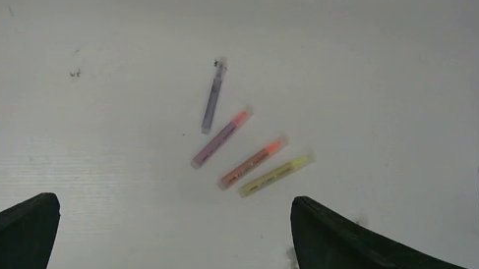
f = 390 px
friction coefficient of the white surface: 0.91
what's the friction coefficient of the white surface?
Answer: the white surface has a friction coefficient of 0.91.
Looking down the gripper's axis, how far ahead of the tips is the yellow pen at 274,174?
Answer: about 8 inches
Give the distance from the end effector fingertips to the pink pen at 220,138.
Answer: about 14 inches
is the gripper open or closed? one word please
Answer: open
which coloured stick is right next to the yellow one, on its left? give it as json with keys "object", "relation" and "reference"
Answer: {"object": "red stick", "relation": "next to", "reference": "yellow stick"}
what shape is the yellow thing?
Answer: long and thin, like a stick
